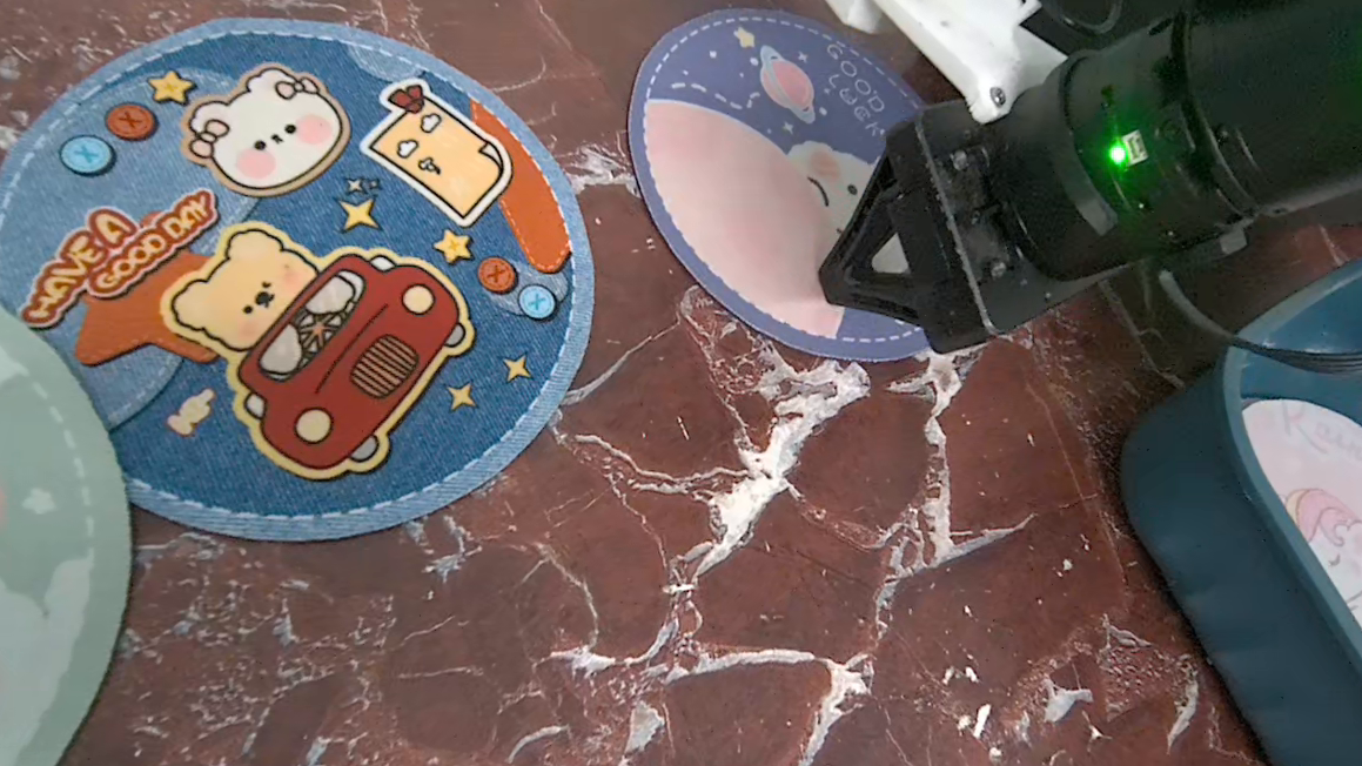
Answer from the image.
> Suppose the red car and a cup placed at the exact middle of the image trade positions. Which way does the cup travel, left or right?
Left.
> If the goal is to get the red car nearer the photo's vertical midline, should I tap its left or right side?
Left.
